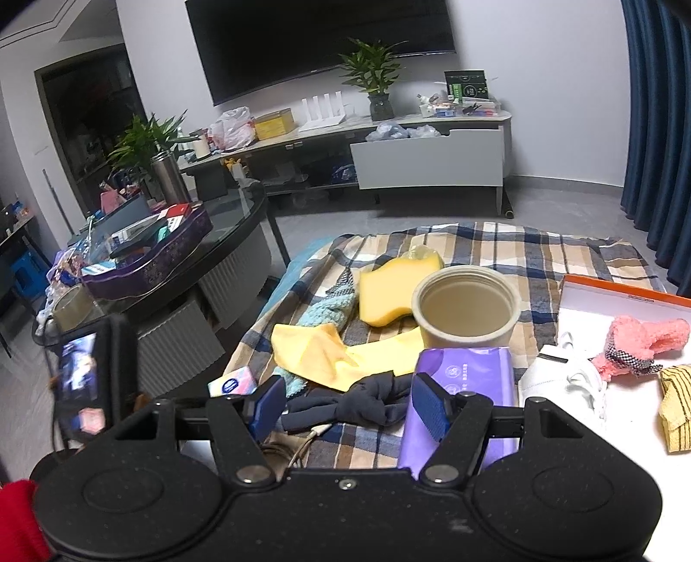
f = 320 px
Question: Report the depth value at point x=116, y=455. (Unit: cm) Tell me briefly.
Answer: Relative to the camera, point x=116, y=455 sits at a depth of 5.1 centimeters.

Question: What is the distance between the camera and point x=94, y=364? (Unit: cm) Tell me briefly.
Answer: The depth of point x=94, y=364 is 14.1 centimeters.

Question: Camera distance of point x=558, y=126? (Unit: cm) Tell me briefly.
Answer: In this image, the depth of point x=558, y=126 is roughly 109.4 centimeters.

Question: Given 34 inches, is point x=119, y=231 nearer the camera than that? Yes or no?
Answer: yes

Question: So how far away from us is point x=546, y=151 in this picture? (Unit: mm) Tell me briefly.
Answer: Point x=546, y=151 sits 1212 millimeters from the camera.

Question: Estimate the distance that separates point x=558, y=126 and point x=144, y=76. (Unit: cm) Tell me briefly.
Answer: The actual distance between point x=558, y=126 and point x=144, y=76 is close to 253.0 centimeters.

